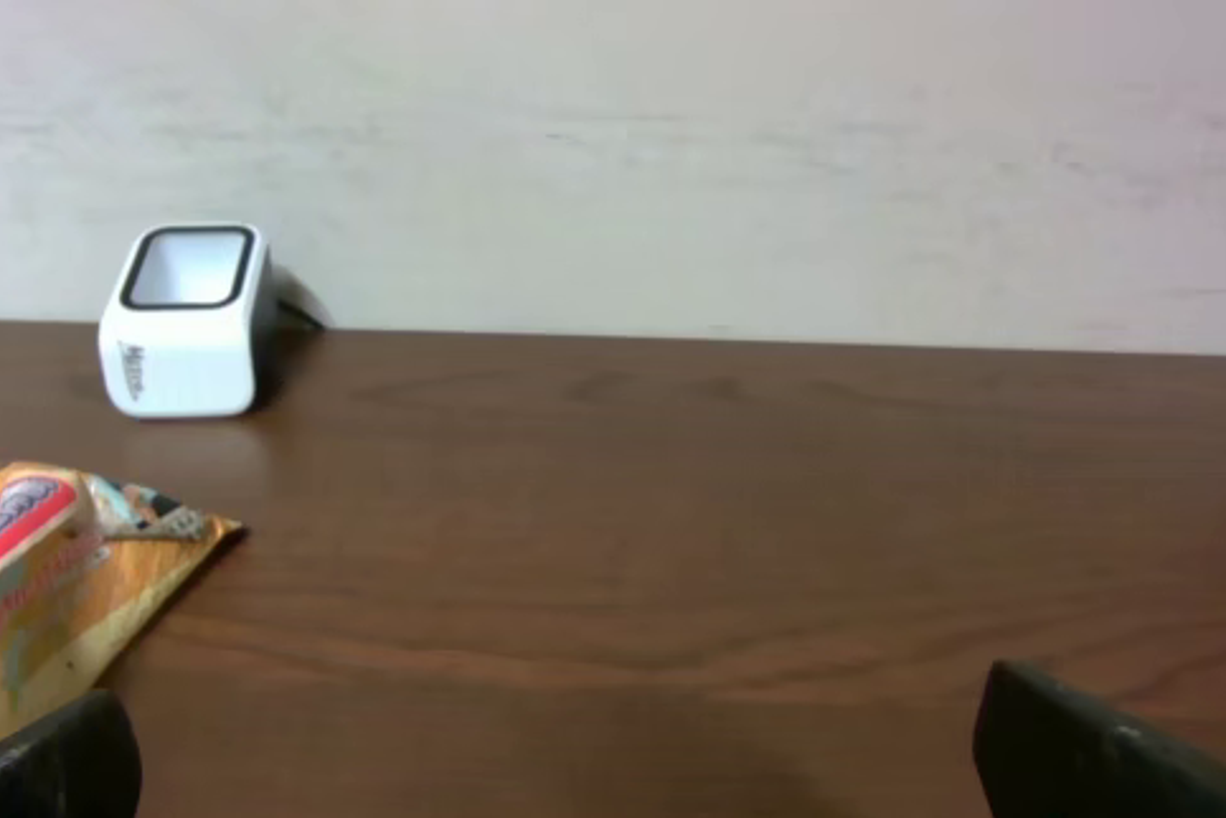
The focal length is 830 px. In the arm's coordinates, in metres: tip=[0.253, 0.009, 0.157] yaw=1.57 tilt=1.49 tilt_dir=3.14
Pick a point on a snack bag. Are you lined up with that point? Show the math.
Snack bag: at (64, 555)
Spot straight below the gripper: below the picture
Offset right in the picture ≈ -0.178 m
Offset up in the picture ≈ 0.184 m
Picture right, in the arm's axes = (cos(yaw), sin(yaw)) = (cos(1.57), sin(1.57)) = (0.001, 1.000)
Picture up, in the arm's axes = (-sin(yaw), cos(yaw)) = (-1.000, 0.001)
Move = offset right * picture right + offset up * picture up = -0.178 * (0.001, 1.000) + 0.184 * (-1.000, 0.001) = (-0.184, -0.178) m
New position = tip + move = (0.253, 0.009) + (-0.184, -0.178) = (0.069, -0.169) m
Distance to move = sqrt((-0.184)^2 + (-0.178)^2) = 0.256 m
Lined up (within 0.02 m)? 0.256 >= 0.02, so no
